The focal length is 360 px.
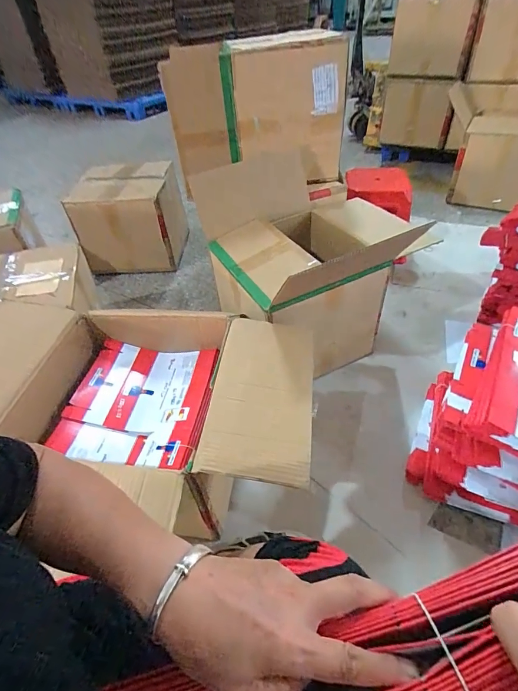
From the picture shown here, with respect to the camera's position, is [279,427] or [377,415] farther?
[377,415]

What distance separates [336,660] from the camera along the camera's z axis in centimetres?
20.7

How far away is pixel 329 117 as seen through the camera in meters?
1.17

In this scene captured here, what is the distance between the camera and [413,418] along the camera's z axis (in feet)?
3.29

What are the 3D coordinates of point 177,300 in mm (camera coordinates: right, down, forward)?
(-352, -194, 1567)

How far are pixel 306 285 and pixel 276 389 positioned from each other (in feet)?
0.76

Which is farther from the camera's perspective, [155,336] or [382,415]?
[382,415]

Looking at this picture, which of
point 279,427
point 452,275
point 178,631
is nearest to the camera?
point 178,631

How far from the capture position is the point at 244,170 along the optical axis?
1.17 m

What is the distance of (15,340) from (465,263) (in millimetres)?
1809

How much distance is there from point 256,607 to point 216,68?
171.5cm

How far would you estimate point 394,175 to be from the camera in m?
1.55

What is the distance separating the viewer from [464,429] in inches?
27.34

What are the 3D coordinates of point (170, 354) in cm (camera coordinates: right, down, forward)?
(-23.5, 2.4, 96.2)

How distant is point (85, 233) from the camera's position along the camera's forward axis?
162.5 centimetres

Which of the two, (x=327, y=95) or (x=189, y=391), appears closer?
(x=189, y=391)

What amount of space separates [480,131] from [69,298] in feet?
7.00

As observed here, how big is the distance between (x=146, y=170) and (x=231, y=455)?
158.4 cm

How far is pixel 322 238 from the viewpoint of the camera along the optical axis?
1.25 m

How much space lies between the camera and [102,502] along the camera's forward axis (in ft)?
0.96

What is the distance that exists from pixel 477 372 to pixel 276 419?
1.515ft

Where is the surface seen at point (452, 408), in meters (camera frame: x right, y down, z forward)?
(0.391, 0.126, 0.732)

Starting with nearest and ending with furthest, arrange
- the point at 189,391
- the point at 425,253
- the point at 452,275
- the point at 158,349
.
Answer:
the point at 189,391, the point at 158,349, the point at 452,275, the point at 425,253
